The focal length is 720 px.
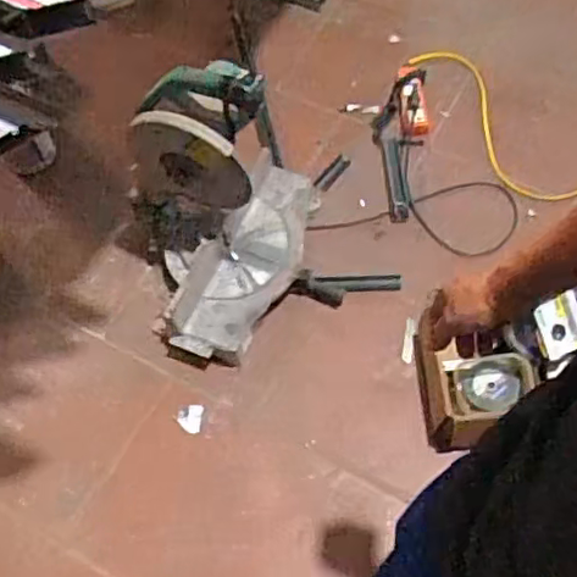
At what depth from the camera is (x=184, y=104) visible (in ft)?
4.300

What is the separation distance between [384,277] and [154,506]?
0.688 metres

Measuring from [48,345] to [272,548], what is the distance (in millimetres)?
657

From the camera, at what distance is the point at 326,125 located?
69.63 inches

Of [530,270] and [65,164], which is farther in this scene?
[65,164]

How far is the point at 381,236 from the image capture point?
1.654 meters

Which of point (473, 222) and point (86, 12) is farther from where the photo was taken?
point (473, 222)

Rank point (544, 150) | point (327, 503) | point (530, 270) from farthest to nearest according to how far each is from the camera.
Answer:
point (544, 150) → point (327, 503) → point (530, 270)

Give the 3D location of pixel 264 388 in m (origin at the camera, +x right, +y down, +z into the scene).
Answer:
(-0.050, 0.207, 1.482)

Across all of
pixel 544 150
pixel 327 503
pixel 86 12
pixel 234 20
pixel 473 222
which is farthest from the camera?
pixel 544 150

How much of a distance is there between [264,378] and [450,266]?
486 mm

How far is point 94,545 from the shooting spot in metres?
1.393

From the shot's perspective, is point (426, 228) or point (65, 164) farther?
point (65, 164)

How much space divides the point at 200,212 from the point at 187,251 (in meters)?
0.094

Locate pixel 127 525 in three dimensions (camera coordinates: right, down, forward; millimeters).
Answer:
(-319, 470, 1404)

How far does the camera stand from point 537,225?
163.2cm

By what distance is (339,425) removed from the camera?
4.816 ft

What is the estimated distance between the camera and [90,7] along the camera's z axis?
33.27 inches

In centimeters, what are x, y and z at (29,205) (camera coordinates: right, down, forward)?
(-65.6, -21.0, 182.9)

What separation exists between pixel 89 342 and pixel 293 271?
0.475 metres

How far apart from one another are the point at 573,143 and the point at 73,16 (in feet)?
5.257

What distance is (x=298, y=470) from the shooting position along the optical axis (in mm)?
1419

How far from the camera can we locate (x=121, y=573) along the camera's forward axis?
1.371 m
